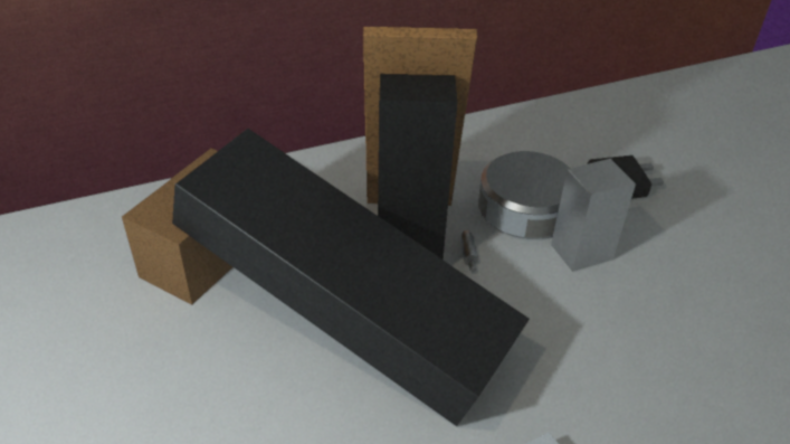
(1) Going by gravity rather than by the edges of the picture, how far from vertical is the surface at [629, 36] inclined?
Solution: 0 deg
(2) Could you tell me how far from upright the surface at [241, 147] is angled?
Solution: 74 deg
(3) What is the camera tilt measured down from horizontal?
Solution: 41 deg
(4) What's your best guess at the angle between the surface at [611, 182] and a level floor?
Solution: 2 deg
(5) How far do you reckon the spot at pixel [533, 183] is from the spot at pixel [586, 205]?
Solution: 80 millimetres
